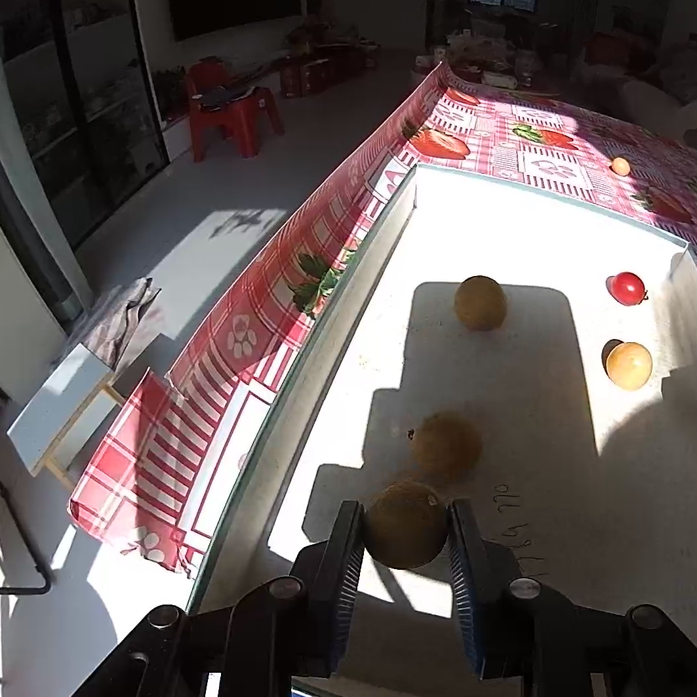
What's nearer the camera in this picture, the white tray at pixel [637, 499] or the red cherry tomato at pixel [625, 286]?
The white tray
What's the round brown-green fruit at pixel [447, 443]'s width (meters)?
0.024m
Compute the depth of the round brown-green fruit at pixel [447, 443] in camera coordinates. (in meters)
0.137m
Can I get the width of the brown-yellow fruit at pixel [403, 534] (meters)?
0.023m
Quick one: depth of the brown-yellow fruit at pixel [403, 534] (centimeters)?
10.6cm
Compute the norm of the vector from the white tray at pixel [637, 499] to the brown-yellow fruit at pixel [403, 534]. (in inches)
4.3in
